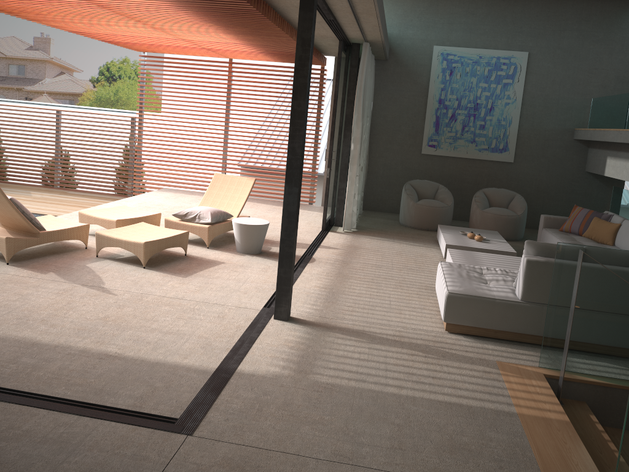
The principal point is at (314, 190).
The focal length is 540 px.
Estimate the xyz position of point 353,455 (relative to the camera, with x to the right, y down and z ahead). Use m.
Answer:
(0.20, 1.39, 2.85)

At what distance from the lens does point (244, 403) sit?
10.7 ft

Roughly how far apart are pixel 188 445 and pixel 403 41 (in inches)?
353

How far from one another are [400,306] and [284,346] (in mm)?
1571

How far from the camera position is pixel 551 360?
4.13 metres

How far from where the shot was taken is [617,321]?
4.02 m

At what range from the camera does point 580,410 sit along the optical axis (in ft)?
12.7

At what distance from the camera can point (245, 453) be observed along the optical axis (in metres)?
2.78

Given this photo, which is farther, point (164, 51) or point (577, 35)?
point (164, 51)

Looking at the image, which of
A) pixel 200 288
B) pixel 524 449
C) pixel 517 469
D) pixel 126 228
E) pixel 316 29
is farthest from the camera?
pixel 316 29

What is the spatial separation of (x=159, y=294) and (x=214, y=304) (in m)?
0.56

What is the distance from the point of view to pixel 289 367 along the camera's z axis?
3.77 metres

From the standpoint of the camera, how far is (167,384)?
3.43 m

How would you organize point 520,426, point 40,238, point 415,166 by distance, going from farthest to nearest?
point 415,166, point 40,238, point 520,426

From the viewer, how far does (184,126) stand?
11307mm

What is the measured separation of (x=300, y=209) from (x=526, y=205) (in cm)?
401

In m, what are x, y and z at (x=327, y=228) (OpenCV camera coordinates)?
(0.20, 0.61, 8.66)

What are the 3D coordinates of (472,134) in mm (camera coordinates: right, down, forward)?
(3004, -1058, 10349)

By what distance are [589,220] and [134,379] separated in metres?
6.63

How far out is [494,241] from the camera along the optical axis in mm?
7562

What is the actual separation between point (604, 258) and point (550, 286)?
593mm

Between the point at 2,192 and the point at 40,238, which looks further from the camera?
the point at 40,238

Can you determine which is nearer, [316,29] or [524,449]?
[524,449]
